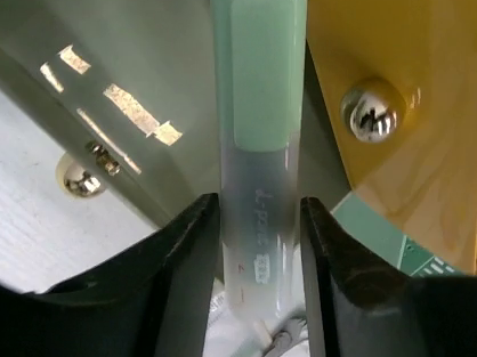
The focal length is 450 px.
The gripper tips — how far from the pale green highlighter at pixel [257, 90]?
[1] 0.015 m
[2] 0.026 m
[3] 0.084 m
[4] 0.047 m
4
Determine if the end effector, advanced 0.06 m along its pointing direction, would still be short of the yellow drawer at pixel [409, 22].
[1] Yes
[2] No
2
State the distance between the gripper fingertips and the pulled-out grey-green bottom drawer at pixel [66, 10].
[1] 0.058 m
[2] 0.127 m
2
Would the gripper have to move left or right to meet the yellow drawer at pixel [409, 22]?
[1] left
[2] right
2
